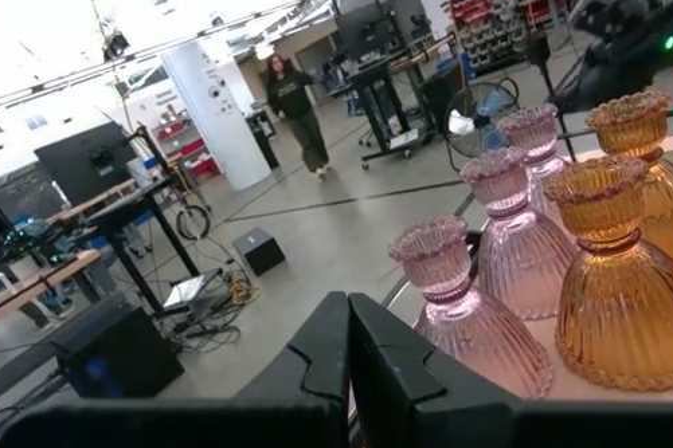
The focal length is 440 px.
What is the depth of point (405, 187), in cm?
339.0
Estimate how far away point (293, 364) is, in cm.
6.8
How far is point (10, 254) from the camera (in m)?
2.533
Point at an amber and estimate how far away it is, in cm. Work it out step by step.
Position in the image: (644, 336)
Opposite edges: (560, 173), (667, 387)
Span in the image = √((667 - 560)² + (387 - 173)²) = 239 px
Physical span ≈ 10.6 cm
Distance = focal length · physical span / span in the image = 440 · 10.6 / 239 = 19.5 cm
